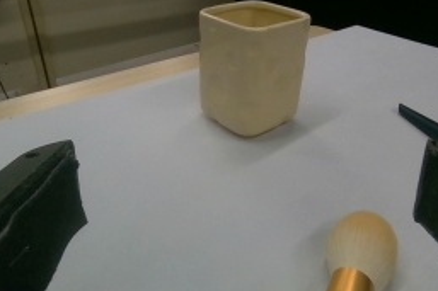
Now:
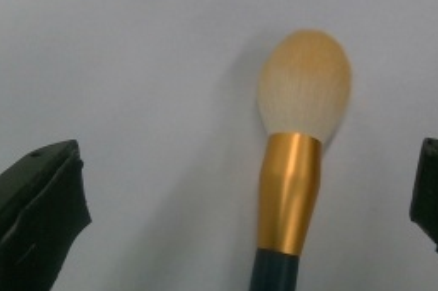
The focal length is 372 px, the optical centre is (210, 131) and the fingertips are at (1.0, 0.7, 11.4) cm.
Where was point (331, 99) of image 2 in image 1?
[380, 251]
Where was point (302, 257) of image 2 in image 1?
out of view
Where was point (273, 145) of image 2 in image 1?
[336, 275]
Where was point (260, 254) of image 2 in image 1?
out of view
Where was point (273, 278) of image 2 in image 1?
out of view
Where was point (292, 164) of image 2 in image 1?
[350, 288]
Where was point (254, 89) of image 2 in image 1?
[326, 253]
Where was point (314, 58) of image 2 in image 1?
[367, 222]
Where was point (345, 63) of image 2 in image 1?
[391, 232]
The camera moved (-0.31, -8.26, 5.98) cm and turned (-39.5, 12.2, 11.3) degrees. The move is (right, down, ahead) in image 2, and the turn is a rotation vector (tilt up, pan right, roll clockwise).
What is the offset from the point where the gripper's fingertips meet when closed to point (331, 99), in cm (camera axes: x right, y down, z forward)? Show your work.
In image 1: (380, 251)
Lens distortion: small
Without the rotation = (380, 251) rotated by (39.5, -12.2, -11.3) degrees = (289, -43)
Disparity in y = -43 - 99 = -142 px
Pixels from centre = -43 - 131 = -174 px
Depth = (focal length * move down - pixels from centre * move ahead) / disparity = (372 * (-8.26) - (-174) * 5.98) / (-142) = (-3072.72 - (-1040.52)) / (-142) = -2032.2 / (-142) = 14.3 cm
Right of the camera = (x - centre x) * depth / focal length = (331 - 210) * 14.3 / 372 = 4.7 cm
Down from the camera = (y - centre y) * depth / focal length = (99 - 131) * 14.3 / 372 = -1.2 cm
Offset = (right, down, depth) - fingertips = (4.7, -1.2, 14.3) - (1.0, 0.7, 11.4) = (3.7, -1.9, 2.9) cm
Between the fingers? no
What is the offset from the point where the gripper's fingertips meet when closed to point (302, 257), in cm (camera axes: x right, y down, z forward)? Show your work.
In image 1: out of view, so can't triangulate
Depth by eye ~ 15.5 cm
Right of the camera = (x - centre x) * depth / focal length = (302 - 210) * 15.5 / 372 = 3.8 cm
Down from the camera = (y - centre y) * depth / focal length = (257 - 131) * 15.5 / 372 = 5.2 cm
Offset = (right, down, depth) - fingertips = (3.8, 5.2, 15.5) - (1.0, 0.7, 11.4) = (2.8, 4.5, 4.1) cm
Between the fingers? no
